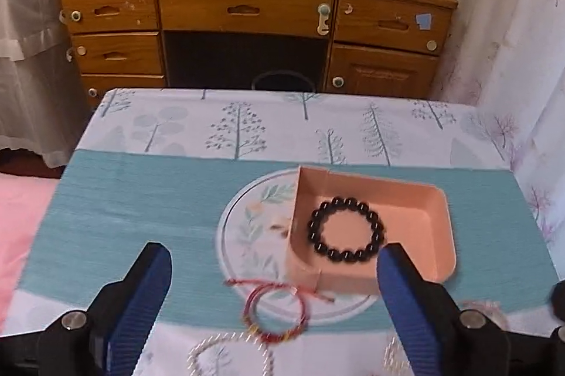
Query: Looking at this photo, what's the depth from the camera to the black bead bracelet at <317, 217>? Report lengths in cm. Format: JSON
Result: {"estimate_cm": 41}
